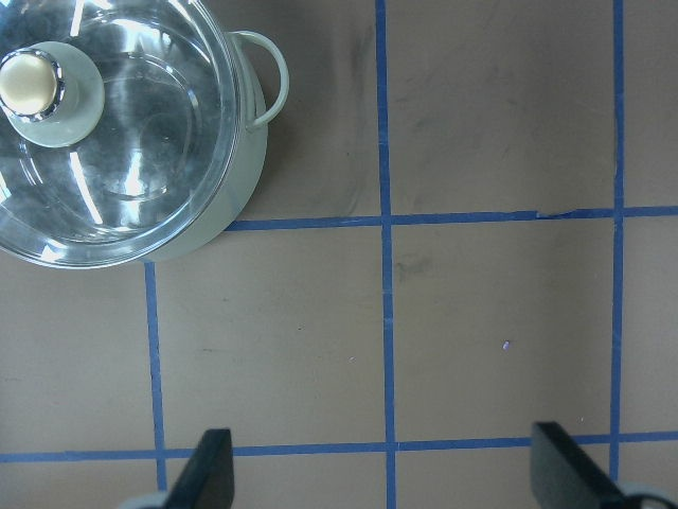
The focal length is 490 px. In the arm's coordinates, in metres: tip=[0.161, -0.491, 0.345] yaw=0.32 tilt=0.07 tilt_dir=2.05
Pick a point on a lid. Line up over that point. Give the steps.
Lid: pixel (119, 127)
Where the gripper would land: (358, 302)
Gap right in the image ~ -0.188 m
Gap up in the image ~ 0.154 m
Image right, in the arm's axes = (cos(yaw), sin(yaw)) = (cos(0.32), sin(0.32)) = (0.949, 0.315)
Image up, in the arm's axes = (-sin(yaw), cos(yaw)) = (-0.315, 0.949)
Move = gap right * image right + gap up * image up = -0.188 * (0.949, 0.315) + 0.154 * (-0.315, 0.949) = (-0.227, 0.087) m
Goal = tip + move = (0.161, -0.491) + (-0.227, 0.087) = (-0.066, -0.404) m
Distance to move = sqrt((-0.227)**2 + 0.087**2) = 0.243 m
Lined up already (within 0.02 m)? 0.243 >= 0.02, so no
